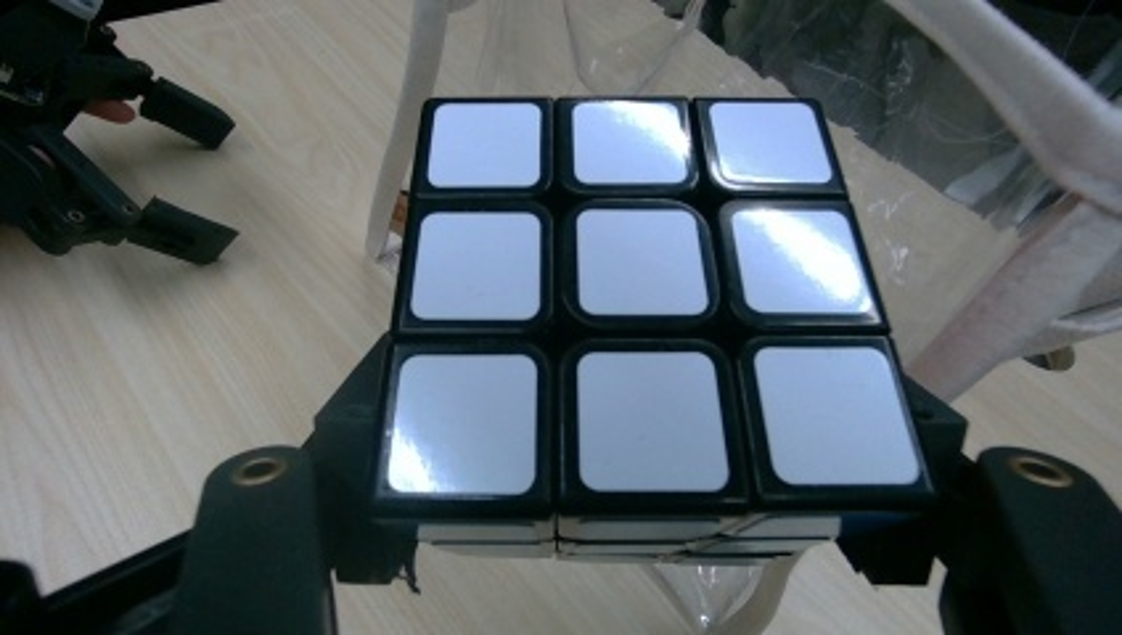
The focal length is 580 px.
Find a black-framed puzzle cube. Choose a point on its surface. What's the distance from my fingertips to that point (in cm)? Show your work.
Where the fingertips would meet: at (605, 350), depth ≈ 11.2 cm
Black-framed puzzle cube: at (644, 406), depth ≈ 6.7 cm
Forward = object depth - fingertip depth = 6.7 - 11.2 = -4.5 cm
Right of the fingertips ≈ 0.1 cm
Down from the fingertips ≈ 0.4 cm
Straight-line distance = √(forward² + right² + down²) = √((-4.5)² + 0.1² + 0.4²) = 4.5 cm
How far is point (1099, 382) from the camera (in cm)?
34.0
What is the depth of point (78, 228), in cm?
22.2
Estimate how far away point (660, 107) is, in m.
0.090
